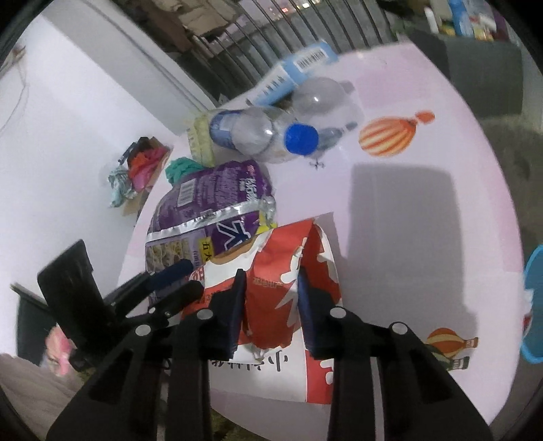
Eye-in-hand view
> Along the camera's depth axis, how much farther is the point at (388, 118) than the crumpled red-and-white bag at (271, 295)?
Around 77 millimetres.
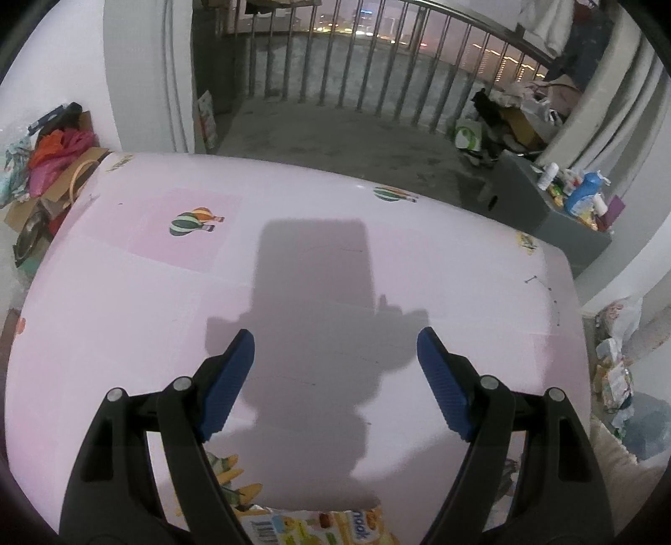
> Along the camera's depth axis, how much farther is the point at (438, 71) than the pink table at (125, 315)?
Around 1192 millimetres.
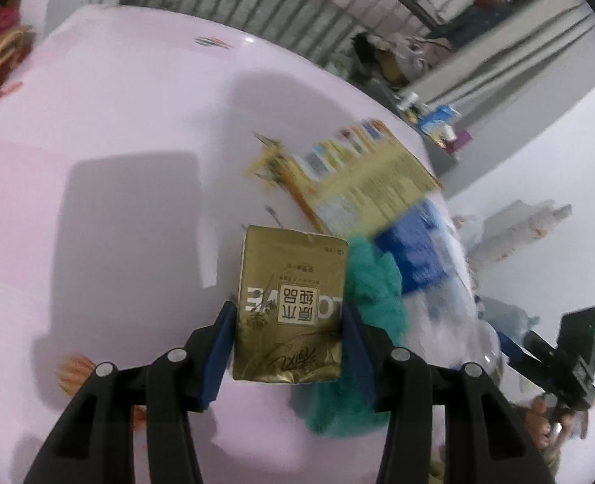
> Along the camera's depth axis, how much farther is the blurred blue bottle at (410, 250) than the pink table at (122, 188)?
Around 42 millimetres.
